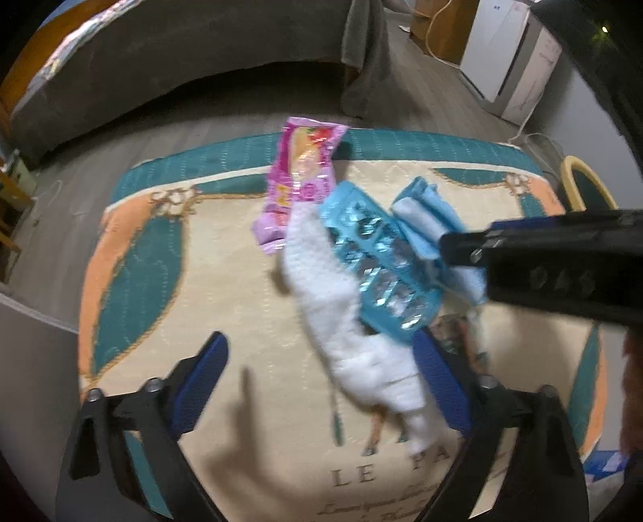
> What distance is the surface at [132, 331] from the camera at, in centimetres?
13.2
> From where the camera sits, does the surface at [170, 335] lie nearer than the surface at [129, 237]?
Yes.
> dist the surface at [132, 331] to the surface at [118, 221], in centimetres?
10.2
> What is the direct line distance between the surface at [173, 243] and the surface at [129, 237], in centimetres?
5.0
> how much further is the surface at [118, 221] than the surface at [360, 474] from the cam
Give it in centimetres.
5.6
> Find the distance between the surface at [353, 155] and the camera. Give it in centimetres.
18.5
